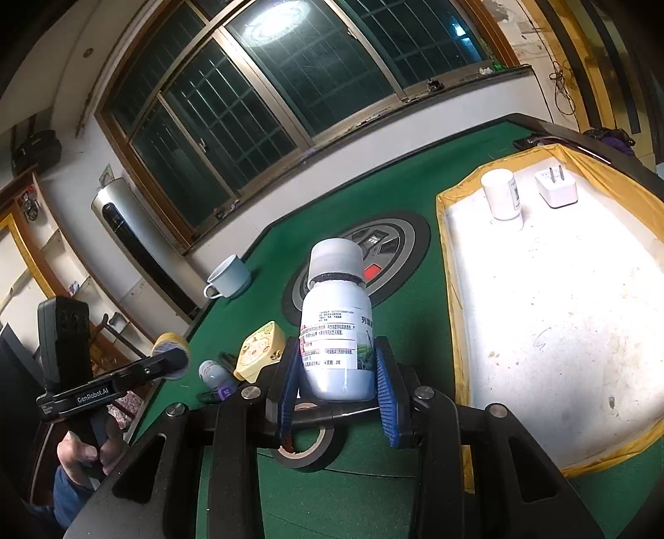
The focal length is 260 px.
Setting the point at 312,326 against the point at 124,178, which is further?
the point at 124,178

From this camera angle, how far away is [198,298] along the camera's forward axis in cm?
175.0

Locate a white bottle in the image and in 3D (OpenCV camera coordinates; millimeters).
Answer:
[337, 340], at (2, 25, 104)

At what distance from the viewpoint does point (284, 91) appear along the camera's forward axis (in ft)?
3.923

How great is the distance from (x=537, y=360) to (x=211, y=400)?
0.313 metres

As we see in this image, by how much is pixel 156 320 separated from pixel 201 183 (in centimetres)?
112.7

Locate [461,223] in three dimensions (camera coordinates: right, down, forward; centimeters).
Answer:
(14.2, -6.3, 25.4)

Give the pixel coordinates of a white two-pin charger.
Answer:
(556, 189)

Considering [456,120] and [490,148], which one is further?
[456,120]

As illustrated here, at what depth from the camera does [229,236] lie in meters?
1.721

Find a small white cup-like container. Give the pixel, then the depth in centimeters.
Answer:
[502,195], 17.8 centimeters

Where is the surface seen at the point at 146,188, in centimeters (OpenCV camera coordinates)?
(-151.6, -75.0, 155.8)

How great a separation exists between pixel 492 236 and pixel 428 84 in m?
1.235

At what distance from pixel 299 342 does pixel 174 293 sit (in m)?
1.869

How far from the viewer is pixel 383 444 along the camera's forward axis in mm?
138

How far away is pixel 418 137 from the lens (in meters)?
1.098

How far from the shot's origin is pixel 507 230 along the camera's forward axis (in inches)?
7.81

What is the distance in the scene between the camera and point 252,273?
0.573 metres

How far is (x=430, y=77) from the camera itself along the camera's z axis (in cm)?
101.7

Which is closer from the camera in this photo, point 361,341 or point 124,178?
point 361,341
